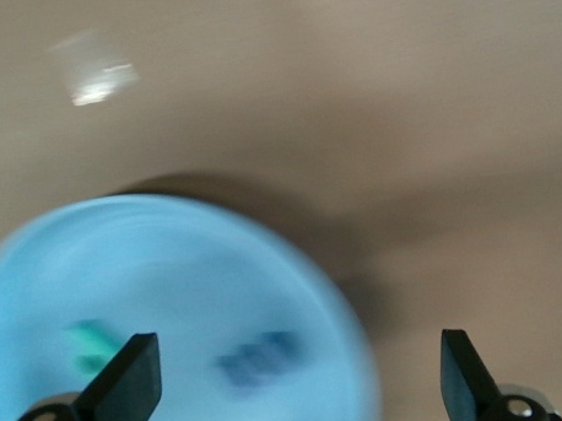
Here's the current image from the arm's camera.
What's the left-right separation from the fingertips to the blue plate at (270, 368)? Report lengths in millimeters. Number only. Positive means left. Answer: +21
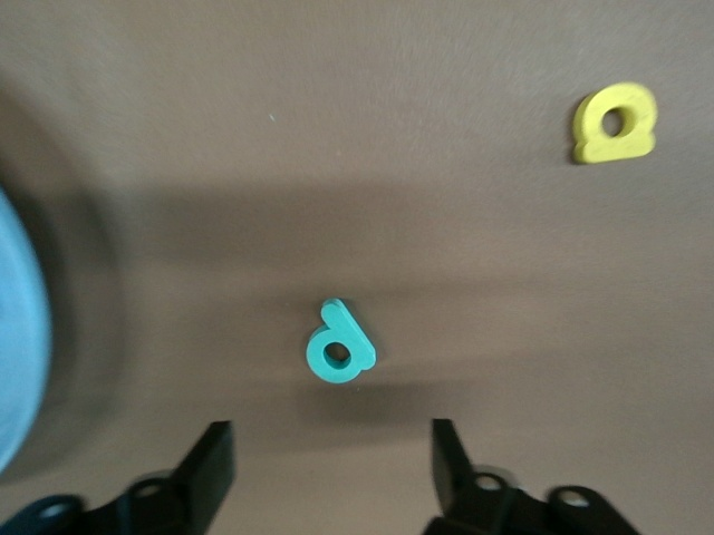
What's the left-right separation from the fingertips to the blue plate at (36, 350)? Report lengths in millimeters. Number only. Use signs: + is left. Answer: +102
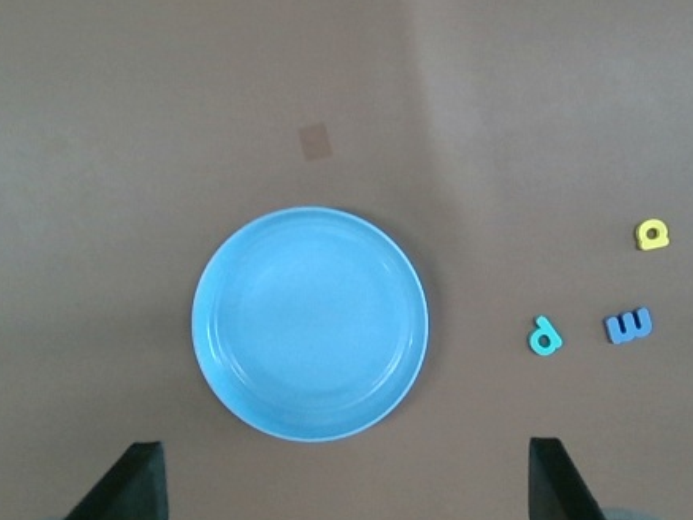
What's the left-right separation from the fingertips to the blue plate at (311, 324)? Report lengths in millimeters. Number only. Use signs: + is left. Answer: +57
